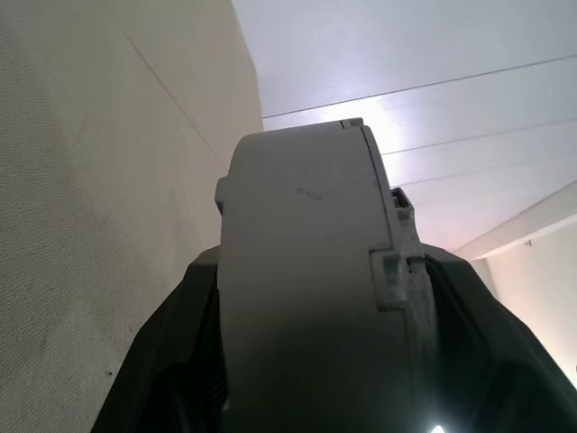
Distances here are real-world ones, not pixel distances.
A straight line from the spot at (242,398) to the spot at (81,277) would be 0.113 meters long.
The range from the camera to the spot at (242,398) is 0.061 meters.
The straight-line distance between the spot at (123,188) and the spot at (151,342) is 0.150 meters.
